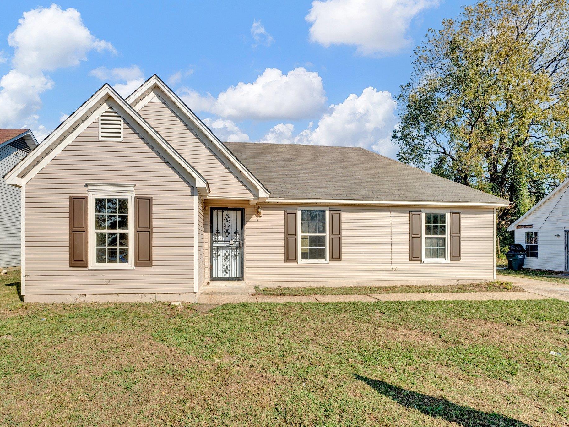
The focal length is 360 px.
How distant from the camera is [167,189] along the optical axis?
8.89 meters

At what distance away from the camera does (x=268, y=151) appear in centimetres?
1458

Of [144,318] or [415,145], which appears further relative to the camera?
[415,145]

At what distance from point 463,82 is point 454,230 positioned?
1765 centimetres

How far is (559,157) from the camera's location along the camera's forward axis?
23600 mm

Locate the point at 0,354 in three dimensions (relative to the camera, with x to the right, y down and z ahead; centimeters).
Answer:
(-415, 207, 518)

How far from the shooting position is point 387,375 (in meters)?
4.64

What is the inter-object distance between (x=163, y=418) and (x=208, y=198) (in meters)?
7.66

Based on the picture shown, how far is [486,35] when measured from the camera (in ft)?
82.6

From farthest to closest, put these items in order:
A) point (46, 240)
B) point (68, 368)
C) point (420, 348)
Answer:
point (46, 240) > point (420, 348) > point (68, 368)

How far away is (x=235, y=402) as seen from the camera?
12.8 feet

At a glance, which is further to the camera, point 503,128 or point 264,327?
point 503,128

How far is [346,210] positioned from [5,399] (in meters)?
9.68

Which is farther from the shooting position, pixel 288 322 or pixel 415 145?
pixel 415 145

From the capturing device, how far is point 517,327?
282 inches

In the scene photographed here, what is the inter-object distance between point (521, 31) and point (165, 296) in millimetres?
28497

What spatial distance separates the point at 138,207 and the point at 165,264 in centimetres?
154

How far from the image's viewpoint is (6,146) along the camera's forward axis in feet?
51.4

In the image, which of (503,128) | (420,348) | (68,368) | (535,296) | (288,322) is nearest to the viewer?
(68,368)

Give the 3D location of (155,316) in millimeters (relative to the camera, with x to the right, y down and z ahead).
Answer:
(-2694, 2139, 7466)

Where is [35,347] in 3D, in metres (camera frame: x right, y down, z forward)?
(-3.85, 2.08, 5.49)

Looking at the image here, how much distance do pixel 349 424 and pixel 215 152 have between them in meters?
8.55

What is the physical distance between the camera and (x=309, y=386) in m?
4.25
